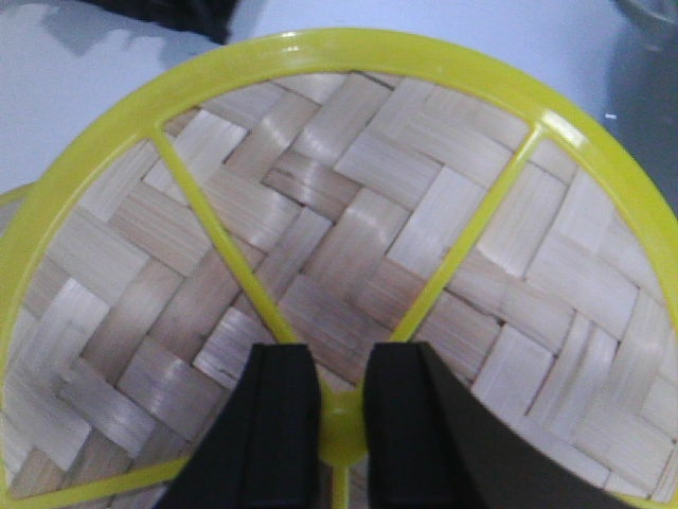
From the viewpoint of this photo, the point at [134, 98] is 0.160m away.
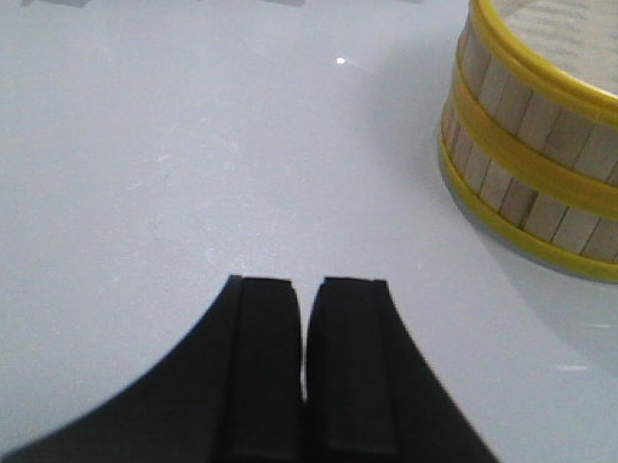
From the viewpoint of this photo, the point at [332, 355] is 0.092m away.
